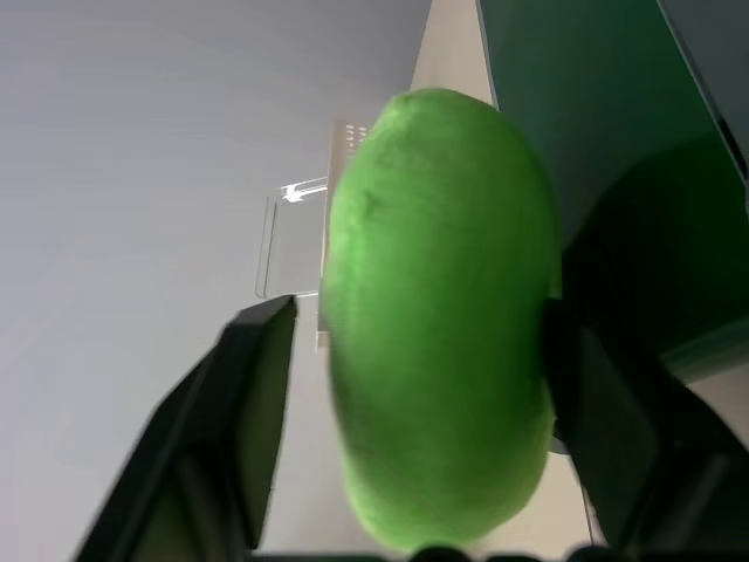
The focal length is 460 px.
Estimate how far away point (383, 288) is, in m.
0.080
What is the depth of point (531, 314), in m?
0.089
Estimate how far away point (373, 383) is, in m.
0.082
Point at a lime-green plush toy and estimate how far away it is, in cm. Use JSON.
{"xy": [442, 264], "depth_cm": 7.9}
